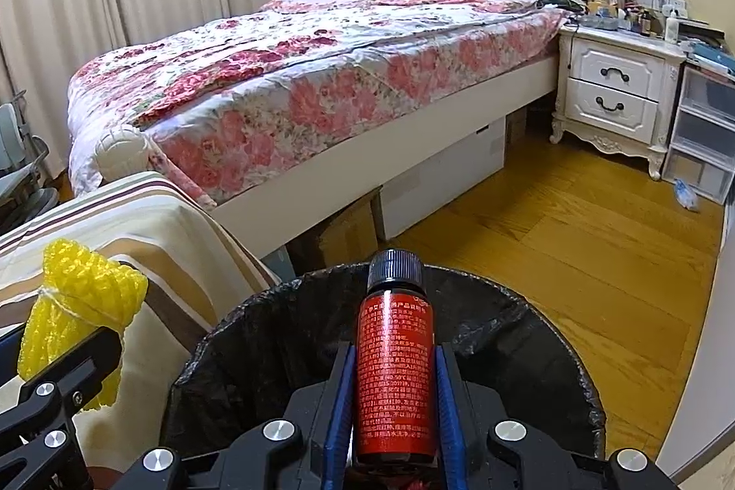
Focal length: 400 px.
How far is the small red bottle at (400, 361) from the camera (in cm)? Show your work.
Actual size ≈ 2.1 cm
Opposite edges: (356, 363), (432, 361)
Size in the image = √((432 − 356)² + (363 − 361)²) = 76 px
Depth = focal length × actual size / size in the image = 400 × 2.1 / 76 = 11.1 cm
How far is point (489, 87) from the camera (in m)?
1.20
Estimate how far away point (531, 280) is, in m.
1.07
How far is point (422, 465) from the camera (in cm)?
9.3
